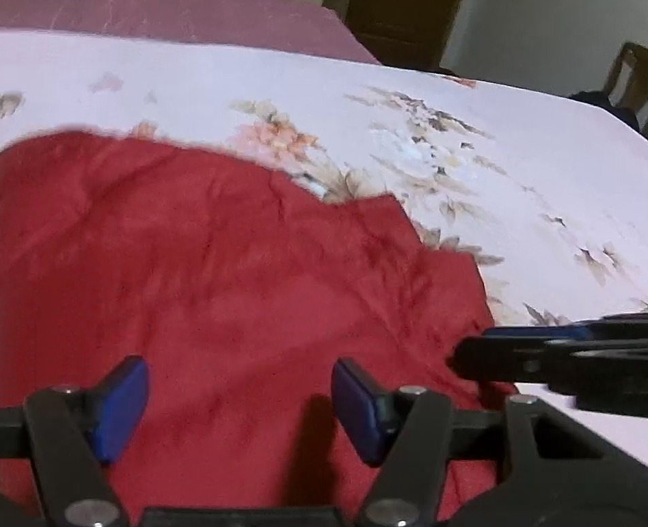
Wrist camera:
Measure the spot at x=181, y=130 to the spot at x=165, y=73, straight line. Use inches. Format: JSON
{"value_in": 5.0}
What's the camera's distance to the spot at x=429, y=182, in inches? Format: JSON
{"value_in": 20.4}
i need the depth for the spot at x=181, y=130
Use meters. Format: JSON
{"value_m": 0.455}
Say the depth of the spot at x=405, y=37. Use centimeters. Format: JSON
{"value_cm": 335.7}
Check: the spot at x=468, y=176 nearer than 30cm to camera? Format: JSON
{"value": false}
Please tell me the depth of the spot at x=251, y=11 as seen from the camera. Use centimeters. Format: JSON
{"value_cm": 158.7}
